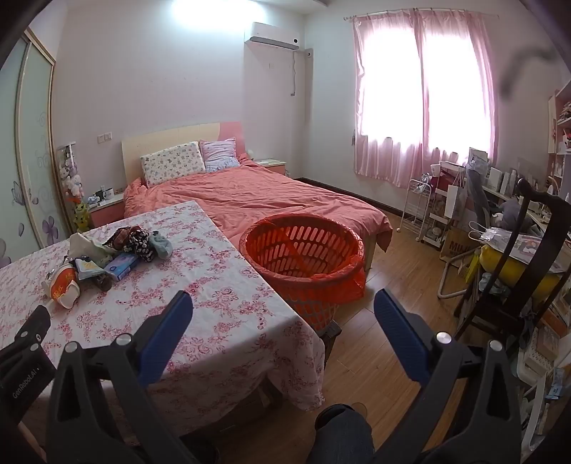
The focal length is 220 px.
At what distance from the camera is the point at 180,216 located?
1.934ft

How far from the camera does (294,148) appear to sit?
3.248 m

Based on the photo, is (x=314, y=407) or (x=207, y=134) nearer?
(x=314, y=407)

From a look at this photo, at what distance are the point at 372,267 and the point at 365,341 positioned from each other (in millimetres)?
680

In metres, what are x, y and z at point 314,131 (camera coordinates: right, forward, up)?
(0.461, 3.043, 1.539)

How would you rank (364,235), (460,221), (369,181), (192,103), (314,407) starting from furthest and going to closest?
(369,181)
(192,103)
(460,221)
(364,235)
(314,407)

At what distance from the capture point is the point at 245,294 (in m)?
0.326

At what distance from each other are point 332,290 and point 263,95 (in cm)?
297.6

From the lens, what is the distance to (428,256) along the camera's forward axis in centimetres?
164.8

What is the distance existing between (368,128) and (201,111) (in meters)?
2.031

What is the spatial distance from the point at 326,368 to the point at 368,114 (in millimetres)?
2647

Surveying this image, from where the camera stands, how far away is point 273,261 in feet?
2.045

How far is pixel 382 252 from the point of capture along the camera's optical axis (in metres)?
1.727

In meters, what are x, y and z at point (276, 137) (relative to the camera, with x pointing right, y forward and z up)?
(-0.120, 2.974, 1.391)

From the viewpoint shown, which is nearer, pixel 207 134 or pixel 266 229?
pixel 266 229

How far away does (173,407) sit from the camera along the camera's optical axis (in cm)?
21.2

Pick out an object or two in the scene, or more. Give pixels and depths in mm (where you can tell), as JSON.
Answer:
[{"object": "dark wooden chair", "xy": [537, 266]}, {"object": "white rack", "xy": [419, 211], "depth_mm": 2093}, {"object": "salmon quilt", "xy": [257, 196], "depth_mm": 1539}, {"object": "tissue pack", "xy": [123, 266], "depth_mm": 340}, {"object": "noodle bowl", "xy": [64, 284]}]

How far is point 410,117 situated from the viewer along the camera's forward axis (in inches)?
72.77
